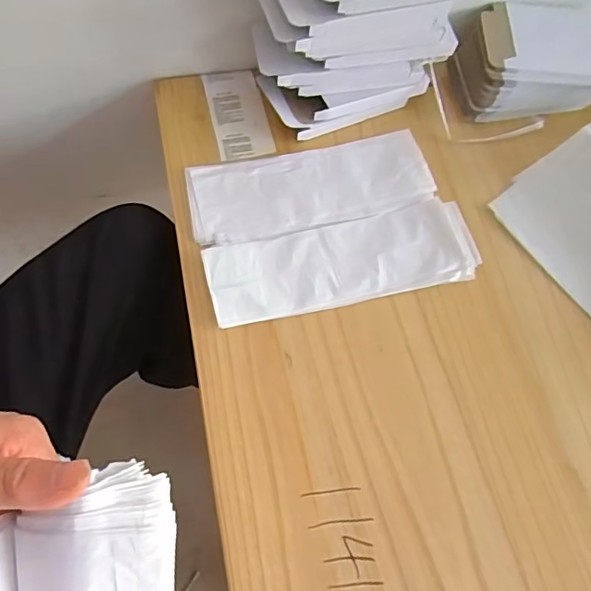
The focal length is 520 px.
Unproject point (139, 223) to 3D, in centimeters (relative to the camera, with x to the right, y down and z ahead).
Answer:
(-15.9, -7.3, 51.7)

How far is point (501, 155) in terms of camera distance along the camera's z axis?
56.9cm

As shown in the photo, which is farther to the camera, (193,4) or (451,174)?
(451,174)

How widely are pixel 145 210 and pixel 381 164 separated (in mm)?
251

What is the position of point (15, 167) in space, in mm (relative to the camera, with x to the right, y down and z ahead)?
(-360, -164, 638)

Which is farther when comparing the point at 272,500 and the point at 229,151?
the point at 229,151

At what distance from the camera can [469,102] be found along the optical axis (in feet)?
1.826

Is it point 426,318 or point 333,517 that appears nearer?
point 333,517

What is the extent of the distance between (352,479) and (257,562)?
98mm

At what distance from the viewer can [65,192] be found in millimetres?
695

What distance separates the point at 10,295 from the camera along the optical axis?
0.461 meters

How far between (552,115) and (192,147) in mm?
402

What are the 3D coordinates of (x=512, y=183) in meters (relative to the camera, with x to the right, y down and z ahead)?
(0.225, -0.117, 0.550)

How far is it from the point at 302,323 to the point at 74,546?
0.944ft

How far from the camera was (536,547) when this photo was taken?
0.433 metres

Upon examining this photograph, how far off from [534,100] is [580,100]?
0.051 meters

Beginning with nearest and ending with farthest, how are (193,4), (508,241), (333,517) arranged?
(333,517) < (193,4) < (508,241)

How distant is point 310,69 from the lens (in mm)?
494

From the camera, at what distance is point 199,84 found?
56.3 cm

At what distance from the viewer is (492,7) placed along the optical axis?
22.34 inches

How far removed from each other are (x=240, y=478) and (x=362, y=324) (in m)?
0.171

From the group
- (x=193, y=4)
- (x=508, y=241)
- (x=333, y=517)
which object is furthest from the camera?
(x=508, y=241)

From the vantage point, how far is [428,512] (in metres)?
0.435
